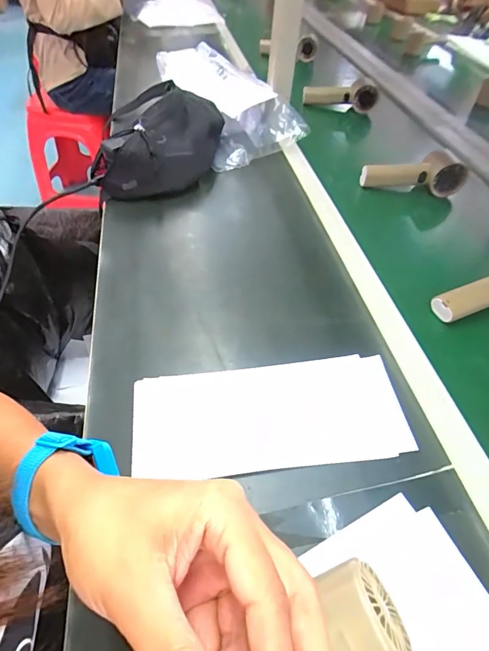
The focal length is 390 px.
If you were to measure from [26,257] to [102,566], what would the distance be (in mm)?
772

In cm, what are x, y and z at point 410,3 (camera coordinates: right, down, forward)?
(71.1, -138.1, 165.6)

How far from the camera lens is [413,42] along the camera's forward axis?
1211 millimetres

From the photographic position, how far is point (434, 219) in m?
0.626

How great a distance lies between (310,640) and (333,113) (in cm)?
95.3

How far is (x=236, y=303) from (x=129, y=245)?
178 millimetres

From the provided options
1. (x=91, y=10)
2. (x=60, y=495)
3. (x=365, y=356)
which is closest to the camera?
(x=60, y=495)

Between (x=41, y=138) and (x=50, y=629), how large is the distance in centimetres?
168.1

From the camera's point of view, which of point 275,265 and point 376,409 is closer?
point 376,409

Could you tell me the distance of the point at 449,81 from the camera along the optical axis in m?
1.359

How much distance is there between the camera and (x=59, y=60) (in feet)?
4.112

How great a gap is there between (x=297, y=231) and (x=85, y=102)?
46.85 inches

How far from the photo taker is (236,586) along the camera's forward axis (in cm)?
14.4

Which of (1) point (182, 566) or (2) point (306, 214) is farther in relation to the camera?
(2) point (306, 214)

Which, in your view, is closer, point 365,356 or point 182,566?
point 182,566

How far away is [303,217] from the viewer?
55.7 cm

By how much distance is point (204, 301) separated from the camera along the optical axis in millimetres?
462

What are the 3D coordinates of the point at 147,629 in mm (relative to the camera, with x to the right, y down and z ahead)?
(-33, 103, 132)

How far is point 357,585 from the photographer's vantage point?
0.717 ft

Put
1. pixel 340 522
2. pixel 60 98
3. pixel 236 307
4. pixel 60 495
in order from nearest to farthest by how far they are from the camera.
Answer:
pixel 60 495 → pixel 340 522 → pixel 236 307 → pixel 60 98

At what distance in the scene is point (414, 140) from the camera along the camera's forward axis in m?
0.871

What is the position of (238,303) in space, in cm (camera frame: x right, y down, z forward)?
(-0.8, -2.6, 45.9)

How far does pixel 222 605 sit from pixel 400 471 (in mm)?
209
